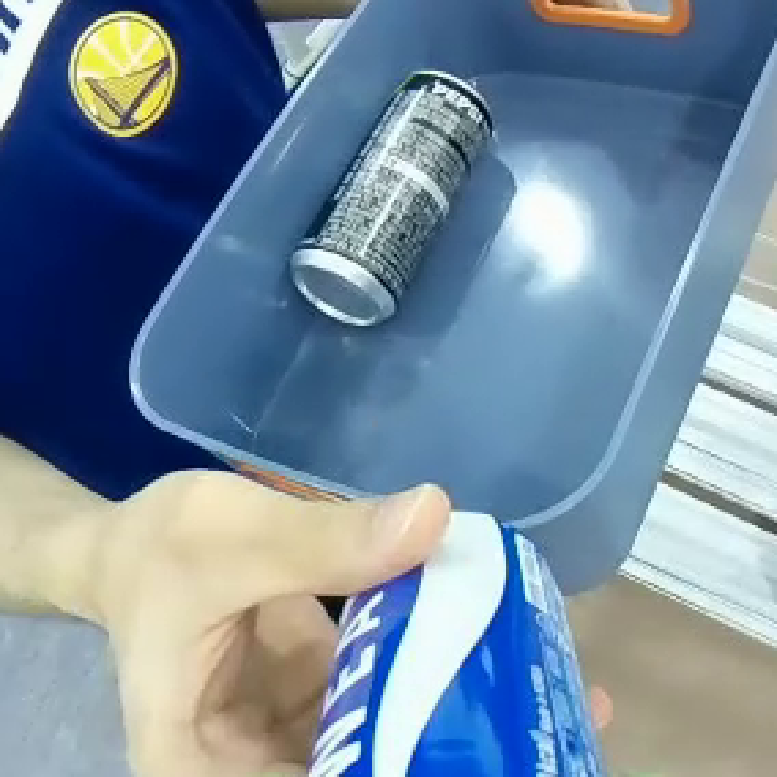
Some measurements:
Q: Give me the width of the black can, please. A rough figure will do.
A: 5 cm.
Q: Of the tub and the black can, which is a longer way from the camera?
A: The black can.
